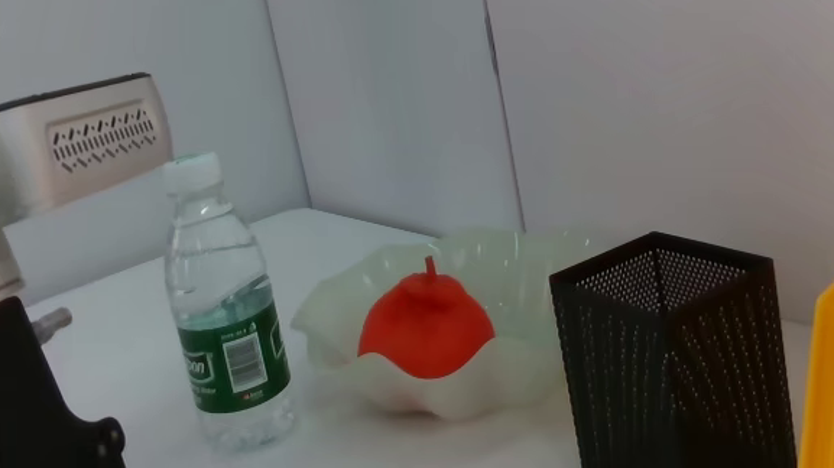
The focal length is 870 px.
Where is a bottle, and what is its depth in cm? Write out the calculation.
Pixel: (227, 322)
Edges: (173, 313), (273, 289)
Apparent size = sqrt((273 - 173)**2 + (313 - 289)**2) = 103 px
Physical size ~ 6.0 cm
Distance from the camera = focal length * physical size / apparent size = 870 * 6.0 / 103 = 50.7 cm
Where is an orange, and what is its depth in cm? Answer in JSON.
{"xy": [425, 325], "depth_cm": 53.3}
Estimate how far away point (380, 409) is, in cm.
55.2
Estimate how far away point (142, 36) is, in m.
0.975
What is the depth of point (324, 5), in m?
0.939
